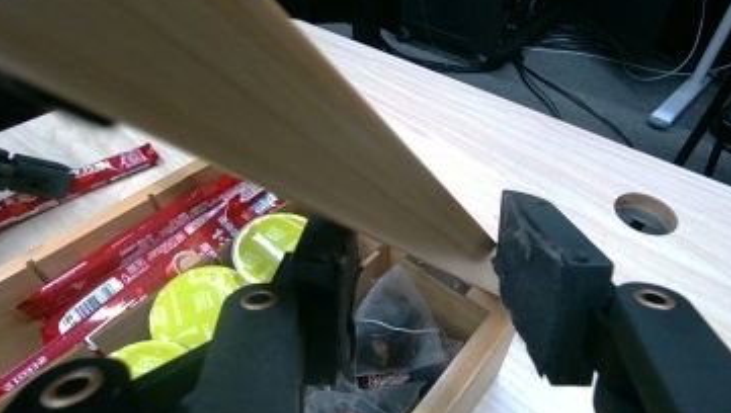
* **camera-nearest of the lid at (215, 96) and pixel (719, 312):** lid at (215, 96)
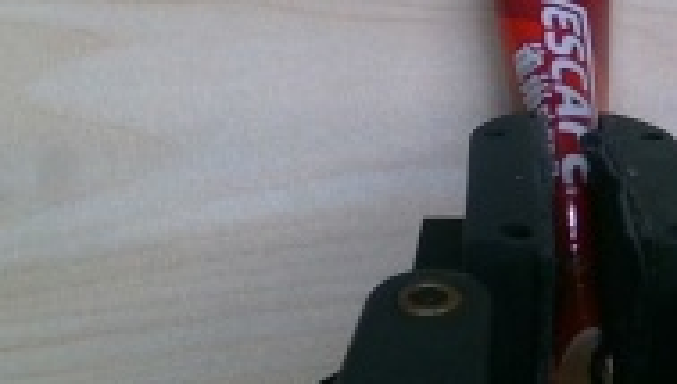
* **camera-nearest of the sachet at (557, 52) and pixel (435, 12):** sachet at (557, 52)
